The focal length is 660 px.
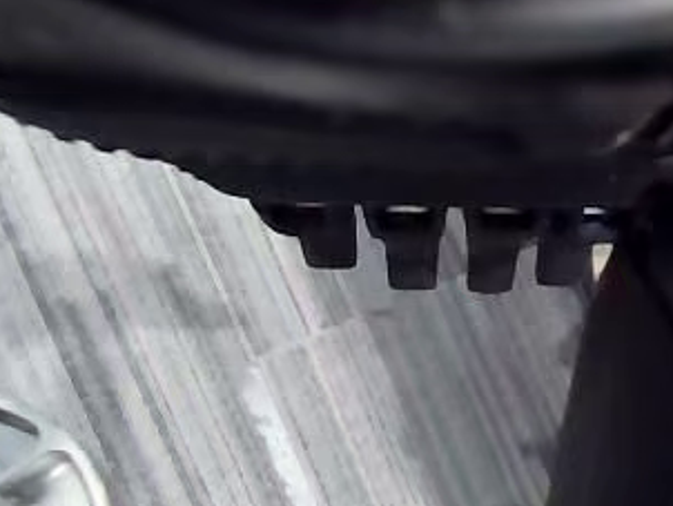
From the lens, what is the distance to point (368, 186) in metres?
0.080

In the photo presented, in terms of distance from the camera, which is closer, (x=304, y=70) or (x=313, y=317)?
(x=304, y=70)

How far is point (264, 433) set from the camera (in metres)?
0.628

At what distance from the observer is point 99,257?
655 millimetres

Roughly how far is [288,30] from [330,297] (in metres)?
0.617

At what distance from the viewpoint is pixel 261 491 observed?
0.613 m

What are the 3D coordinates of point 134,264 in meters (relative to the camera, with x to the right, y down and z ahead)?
(-0.179, 0.013, 0.658)

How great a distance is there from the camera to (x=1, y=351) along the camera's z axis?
62.6cm

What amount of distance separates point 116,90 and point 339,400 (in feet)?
1.980

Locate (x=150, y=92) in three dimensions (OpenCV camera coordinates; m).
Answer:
(-0.015, -0.013, 0.061)

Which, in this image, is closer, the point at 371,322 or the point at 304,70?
the point at 304,70

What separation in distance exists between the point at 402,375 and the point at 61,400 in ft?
0.985

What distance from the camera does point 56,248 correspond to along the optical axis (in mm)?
652

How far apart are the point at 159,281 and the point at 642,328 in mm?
630

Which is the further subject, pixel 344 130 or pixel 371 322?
pixel 371 322

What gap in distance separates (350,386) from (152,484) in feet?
0.629

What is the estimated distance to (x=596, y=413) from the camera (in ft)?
0.203

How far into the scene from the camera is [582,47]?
1.94 inches

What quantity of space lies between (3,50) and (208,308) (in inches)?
23.88

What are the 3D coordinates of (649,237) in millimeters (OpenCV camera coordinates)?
(30, -2, 61)

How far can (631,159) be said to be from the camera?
6.1cm
